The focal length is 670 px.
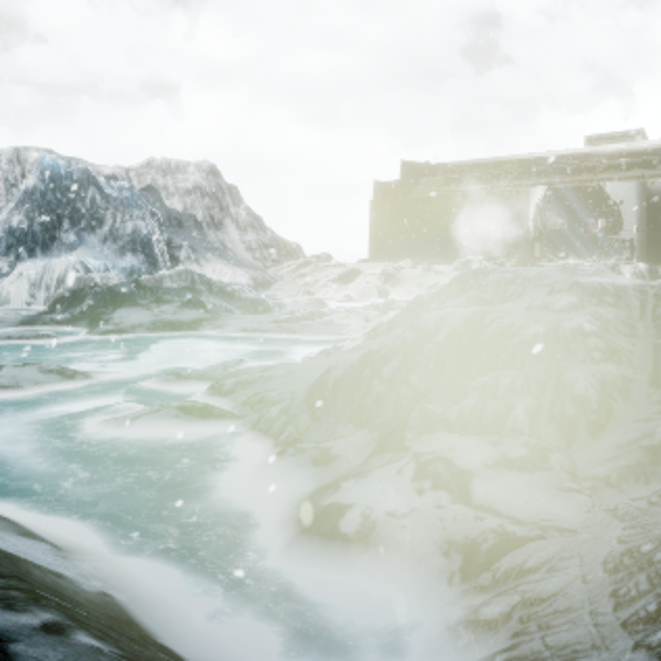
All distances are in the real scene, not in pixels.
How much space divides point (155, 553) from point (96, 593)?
100 cm

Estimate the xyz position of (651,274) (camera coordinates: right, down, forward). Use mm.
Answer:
(8995, -1588, 17788)

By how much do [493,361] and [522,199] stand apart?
2003 cm

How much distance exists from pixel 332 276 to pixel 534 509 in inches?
785

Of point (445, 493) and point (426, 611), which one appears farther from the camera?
point (445, 493)

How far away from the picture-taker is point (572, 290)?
5.93 metres

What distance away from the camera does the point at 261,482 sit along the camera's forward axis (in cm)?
516

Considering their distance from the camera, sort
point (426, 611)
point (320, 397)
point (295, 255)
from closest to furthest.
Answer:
1. point (426, 611)
2. point (320, 397)
3. point (295, 255)

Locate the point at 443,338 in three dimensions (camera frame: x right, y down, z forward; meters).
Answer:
(1.01, 0.05, 5.88)

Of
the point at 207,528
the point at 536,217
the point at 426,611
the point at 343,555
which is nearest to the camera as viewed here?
the point at 426,611

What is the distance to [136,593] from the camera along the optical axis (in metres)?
3.67

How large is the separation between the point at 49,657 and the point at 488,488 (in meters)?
2.69

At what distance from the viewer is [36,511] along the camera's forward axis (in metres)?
5.04

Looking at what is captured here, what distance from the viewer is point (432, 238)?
2748cm

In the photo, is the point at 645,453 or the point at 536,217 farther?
the point at 536,217

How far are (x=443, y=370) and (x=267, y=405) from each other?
1860 mm

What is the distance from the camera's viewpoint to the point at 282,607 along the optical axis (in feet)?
12.4

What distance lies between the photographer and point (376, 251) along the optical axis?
1182 inches

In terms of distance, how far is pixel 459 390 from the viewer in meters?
5.37

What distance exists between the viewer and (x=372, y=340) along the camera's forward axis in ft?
27.2

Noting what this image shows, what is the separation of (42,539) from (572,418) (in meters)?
3.40

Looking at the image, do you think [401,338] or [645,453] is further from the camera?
[401,338]

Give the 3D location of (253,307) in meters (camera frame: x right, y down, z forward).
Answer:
(-1.82, -0.65, 16.69)
